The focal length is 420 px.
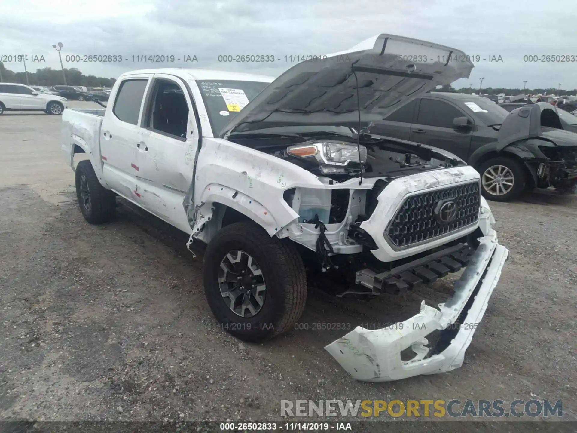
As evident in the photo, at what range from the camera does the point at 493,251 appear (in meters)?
3.35

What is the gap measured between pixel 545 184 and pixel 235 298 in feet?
18.8

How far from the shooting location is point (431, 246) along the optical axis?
9.24 ft

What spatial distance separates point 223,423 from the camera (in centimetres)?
233

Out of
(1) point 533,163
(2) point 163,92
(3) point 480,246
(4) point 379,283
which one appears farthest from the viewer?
(1) point 533,163

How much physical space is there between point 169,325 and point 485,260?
2466 millimetres

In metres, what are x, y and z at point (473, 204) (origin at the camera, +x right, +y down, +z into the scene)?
(1.41, -0.09, 3.20)

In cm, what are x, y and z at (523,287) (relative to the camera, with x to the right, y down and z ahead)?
(223, 67, 396)

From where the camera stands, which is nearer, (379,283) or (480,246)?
(379,283)

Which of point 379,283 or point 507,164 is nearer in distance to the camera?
point 379,283

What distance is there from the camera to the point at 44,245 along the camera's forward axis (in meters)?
4.72

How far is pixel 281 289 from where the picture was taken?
8.63 ft

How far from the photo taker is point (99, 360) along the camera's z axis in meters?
2.80

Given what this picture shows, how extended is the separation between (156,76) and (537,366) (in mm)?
3983

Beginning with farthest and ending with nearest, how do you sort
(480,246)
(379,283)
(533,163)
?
(533,163), (480,246), (379,283)

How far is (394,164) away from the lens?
3.14m

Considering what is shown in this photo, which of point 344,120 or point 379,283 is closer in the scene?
point 379,283

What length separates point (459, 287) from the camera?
2.96 metres

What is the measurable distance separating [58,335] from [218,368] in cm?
126

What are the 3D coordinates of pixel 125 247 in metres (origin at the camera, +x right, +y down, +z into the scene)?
(-1.85, 0.36, 4.75)

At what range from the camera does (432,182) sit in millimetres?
2738

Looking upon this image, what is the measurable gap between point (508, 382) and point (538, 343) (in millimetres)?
626

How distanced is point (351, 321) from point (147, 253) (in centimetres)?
245
